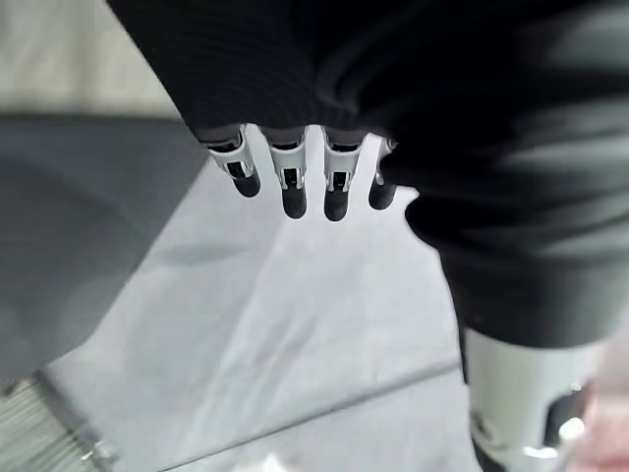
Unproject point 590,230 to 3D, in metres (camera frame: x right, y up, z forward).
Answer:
(0.047, 0.004, 0.054)

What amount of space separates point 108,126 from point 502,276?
0.192m

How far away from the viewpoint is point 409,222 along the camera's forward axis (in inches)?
2.94

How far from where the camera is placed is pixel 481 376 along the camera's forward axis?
0.080 metres

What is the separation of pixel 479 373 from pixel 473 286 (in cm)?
2.8

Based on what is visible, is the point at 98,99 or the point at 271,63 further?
the point at 98,99

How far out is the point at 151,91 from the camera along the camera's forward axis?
0.165 meters

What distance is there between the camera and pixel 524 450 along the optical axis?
0.085 meters

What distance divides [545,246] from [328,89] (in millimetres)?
52

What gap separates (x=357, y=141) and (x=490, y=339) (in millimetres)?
83

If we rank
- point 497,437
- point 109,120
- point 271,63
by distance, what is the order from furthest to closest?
point 109,120, point 497,437, point 271,63

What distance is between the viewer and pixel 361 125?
70 mm

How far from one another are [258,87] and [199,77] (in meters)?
0.014

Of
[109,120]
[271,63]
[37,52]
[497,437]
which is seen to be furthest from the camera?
[109,120]

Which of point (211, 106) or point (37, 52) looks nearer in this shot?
point (211, 106)

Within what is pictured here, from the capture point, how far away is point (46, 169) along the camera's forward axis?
156 millimetres

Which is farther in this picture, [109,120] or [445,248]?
[109,120]

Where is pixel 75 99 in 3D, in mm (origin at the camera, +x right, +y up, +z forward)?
(-116, 73, 144)

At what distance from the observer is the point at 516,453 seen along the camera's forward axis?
0.086 metres

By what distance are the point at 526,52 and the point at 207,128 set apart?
78 millimetres

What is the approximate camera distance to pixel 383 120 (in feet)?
0.207

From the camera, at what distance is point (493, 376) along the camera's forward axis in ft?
0.250

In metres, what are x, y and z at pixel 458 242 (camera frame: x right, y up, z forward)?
(0.028, 0.003, 0.063)
